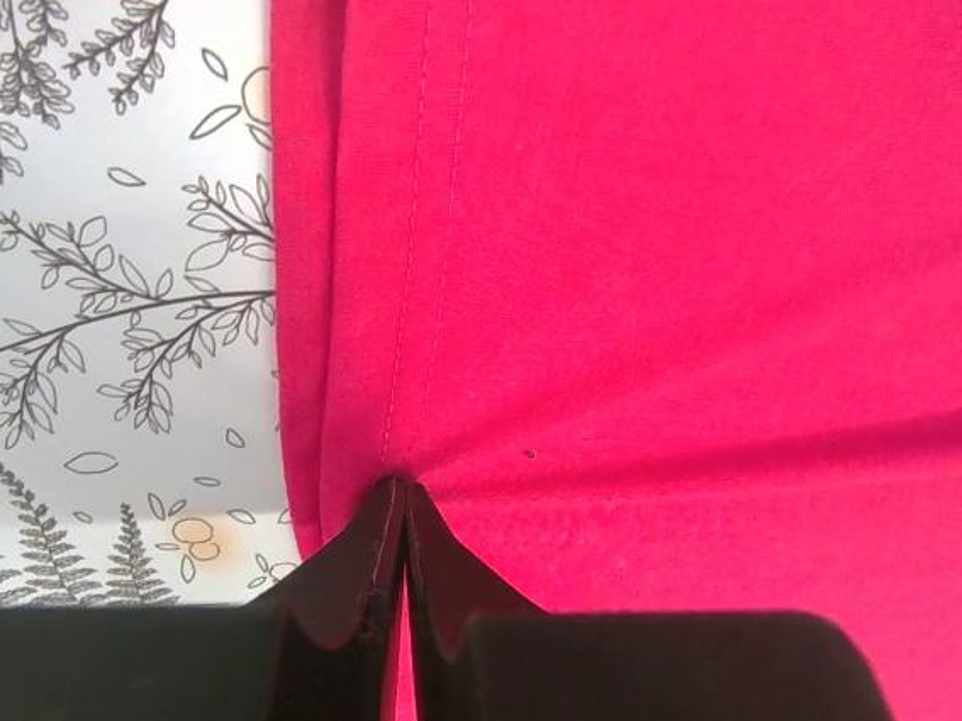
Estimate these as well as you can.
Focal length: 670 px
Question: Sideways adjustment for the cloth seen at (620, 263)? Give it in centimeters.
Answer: 4.3 cm right.

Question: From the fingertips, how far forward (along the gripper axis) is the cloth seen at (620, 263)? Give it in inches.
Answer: 1.0 in.

